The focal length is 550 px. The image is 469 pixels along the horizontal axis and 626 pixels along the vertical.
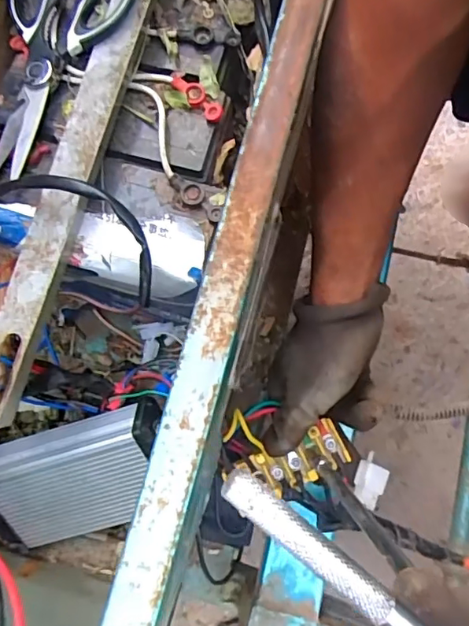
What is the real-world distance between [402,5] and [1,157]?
0.948 feet

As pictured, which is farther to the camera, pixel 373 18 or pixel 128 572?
pixel 373 18

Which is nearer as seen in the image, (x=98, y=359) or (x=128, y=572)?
(x=128, y=572)

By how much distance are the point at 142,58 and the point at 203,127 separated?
0.08 metres

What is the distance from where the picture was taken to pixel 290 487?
42.6 centimetres

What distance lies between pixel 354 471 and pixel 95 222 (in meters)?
0.26

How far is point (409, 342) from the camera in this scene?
0.81 metres

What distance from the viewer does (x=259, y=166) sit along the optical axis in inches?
9.11

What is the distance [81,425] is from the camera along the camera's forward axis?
1.436 ft

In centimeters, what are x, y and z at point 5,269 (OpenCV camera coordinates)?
(-20.3, -3.9, 47.7)

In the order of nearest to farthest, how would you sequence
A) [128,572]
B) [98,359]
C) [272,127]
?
[128,572]
[272,127]
[98,359]

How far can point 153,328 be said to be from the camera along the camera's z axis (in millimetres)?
502

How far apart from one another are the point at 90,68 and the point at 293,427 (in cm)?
30.5

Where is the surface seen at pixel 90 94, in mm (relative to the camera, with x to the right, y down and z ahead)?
(-107, -163, 390)

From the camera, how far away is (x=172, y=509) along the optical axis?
214 mm

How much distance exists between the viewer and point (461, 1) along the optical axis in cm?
24.4

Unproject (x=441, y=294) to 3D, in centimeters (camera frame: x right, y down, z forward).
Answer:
(30.5, -2.8, 81.5)

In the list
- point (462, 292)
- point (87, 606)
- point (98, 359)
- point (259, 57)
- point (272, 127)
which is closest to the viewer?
point (272, 127)

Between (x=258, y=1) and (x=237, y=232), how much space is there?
259mm

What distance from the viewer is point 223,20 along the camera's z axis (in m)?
0.41

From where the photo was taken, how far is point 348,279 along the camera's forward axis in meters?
0.37

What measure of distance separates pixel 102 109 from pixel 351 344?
0.25 metres
